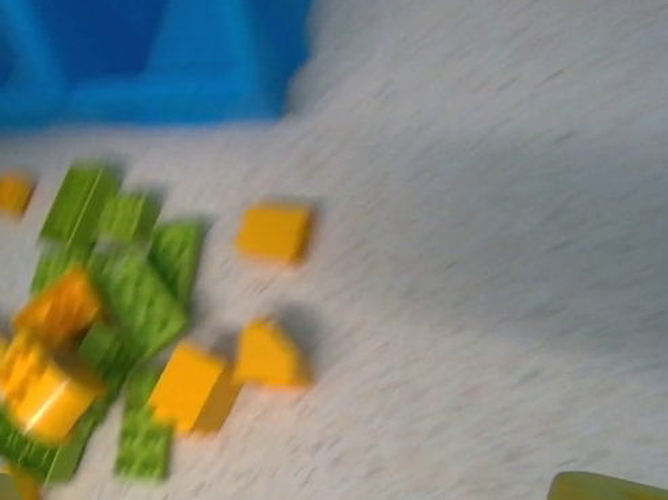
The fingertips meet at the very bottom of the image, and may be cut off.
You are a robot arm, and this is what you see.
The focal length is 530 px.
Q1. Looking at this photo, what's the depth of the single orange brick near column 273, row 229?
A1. 12.1 inches

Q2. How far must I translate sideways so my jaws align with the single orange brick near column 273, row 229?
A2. 0.1 inches left

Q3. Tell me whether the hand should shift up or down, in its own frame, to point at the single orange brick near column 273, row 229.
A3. down

